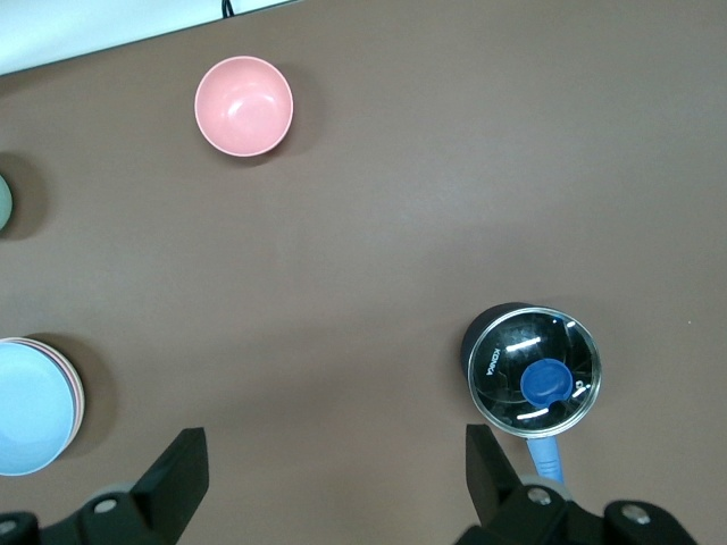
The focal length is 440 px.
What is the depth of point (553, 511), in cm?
9.8
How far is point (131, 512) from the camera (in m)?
0.102
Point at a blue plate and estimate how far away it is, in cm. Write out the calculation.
Pixel: (36, 394)
Endpoints: (37, 350), (37, 470)
Size in pixels = 470 − 350 = 120 px
Physical size ≈ 17.5 cm
Depth = focal length × physical size / size in pixels = 440 × 17.5 / 120 = 64.2 cm
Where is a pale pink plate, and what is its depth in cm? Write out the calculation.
Pixel: (243, 101)
Endpoints: (243, 56), (243, 156)
Size in pixels = 156 − 56 = 100 px
Physical size ≈ 13.7 cm
Depth = focal length × physical size / size in pixels = 440 × 13.7 / 100 = 60.3 cm
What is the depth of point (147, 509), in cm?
11.2
